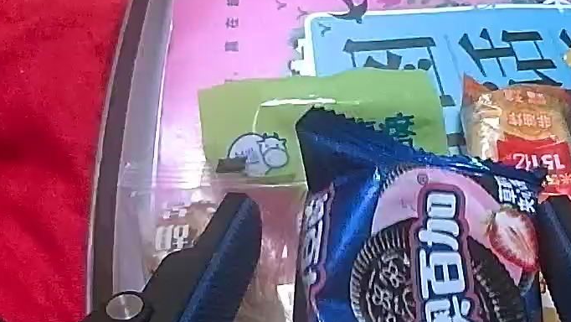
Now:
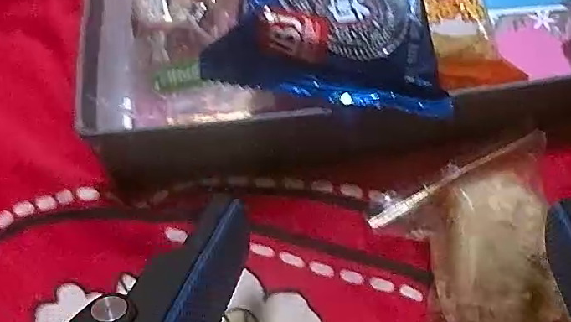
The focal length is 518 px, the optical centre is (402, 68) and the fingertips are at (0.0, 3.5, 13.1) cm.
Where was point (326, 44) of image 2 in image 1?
out of view
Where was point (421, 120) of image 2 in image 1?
out of view
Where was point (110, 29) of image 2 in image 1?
[123, 266]
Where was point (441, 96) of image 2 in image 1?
out of view
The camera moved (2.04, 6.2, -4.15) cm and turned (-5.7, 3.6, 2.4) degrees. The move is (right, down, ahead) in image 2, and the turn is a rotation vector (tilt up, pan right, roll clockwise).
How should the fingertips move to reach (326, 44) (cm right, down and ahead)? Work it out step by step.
Same point in image 1: out of view, so can't triangulate
Depth by eye ~ 14.0 cm
Right of the camera = (x - centre x) * depth / focal length = (326 - 402) * 14.0 / 518 = -2.1 cm
Down from the camera = (y - centre y) * depth / focal length = (44 - 68) * 14.0 / 518 = -0.6 cm
Offset = (right, down, depth) - fingertips = (-2.1, -0.6, 14.0) - (0.0, 3.5, 13.1) = (-2.1, -4.1, 0.9) cm
Between the fingers? no
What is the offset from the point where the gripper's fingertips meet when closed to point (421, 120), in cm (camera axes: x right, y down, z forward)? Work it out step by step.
Same point in image 1: out of view, so can't triangulate
Depth by eye ~ 16.2 cm
Right of the camera = (x - centre x) * depth / focal length = (421 - 402) * 16.2 / 518 = 0.6 cm
Down from the camera = (y - centre y) * depth / focal length = (120 - 68) * 16.2 / 518 = 1.6 cm
Offset = (right, down, depth) - fingertips = (0.6, 1.6, 16.2) - (0.0, 3.5, 13.1) = (0.6, -1.9, 3.1) cm
Between the fingers? no
